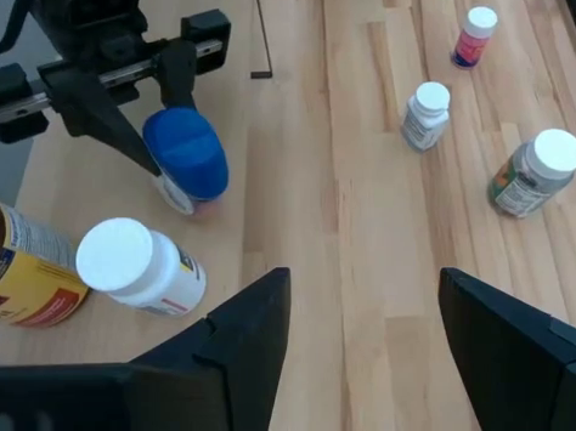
the white-capped bottle @ column 425, row 122 tip-to-tip length ... 8.7 centimeters
d(the white-capped bottle @ column 425, row 122, the blue bottle @ column 180, row 135) ... 31.0 centimeters
object width the white-capped bottle @ column 425, row 122 ... 4.9 centimeters
the blue bottle @ column 180, row 135 vs the white-capped bottle @ column 425, row 122 nearer camera ... The blue bottle
